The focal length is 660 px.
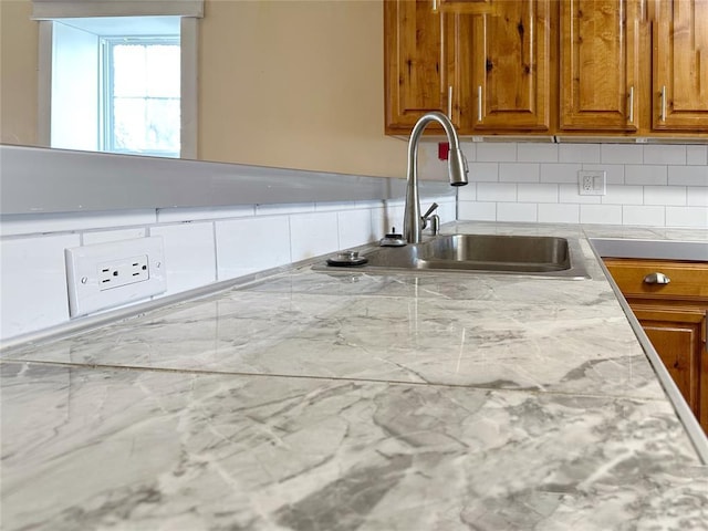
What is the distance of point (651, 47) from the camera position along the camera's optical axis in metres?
2.16

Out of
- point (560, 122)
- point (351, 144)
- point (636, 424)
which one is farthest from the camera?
point (351, 144)

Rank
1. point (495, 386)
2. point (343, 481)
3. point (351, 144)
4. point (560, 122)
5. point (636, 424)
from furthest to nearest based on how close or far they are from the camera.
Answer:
point (351, 144) → point (560, 122) → point (495, 386) → point (636, 424) → point (343, 481)

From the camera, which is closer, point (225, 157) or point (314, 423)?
point (314, 423)

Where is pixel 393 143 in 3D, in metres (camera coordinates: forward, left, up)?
(2.59, -0.15, 0.48)

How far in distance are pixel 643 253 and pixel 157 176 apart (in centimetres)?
163

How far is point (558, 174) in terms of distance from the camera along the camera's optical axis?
259 centimetres

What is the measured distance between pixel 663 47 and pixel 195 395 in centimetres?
223

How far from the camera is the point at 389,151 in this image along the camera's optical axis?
102 inches

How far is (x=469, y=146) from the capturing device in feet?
8.66

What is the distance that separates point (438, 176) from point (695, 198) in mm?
969

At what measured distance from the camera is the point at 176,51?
1.62 meters

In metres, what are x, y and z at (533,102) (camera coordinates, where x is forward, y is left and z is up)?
(2.22, -0.61, 0.55)

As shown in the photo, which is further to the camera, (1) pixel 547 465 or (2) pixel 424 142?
(2) pixel 424 142

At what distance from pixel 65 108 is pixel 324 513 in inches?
28.8

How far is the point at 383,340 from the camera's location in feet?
1.80

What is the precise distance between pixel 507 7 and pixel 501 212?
31.4 inches

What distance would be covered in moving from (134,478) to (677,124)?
7.41 feet

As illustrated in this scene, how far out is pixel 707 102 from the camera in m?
2.13

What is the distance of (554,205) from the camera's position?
2607 mm

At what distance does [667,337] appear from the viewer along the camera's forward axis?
185 cm

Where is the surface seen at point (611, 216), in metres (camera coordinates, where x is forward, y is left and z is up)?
(2.56, -1.00, 0.19)

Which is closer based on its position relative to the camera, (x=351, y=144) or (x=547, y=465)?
(x=547, y=465)
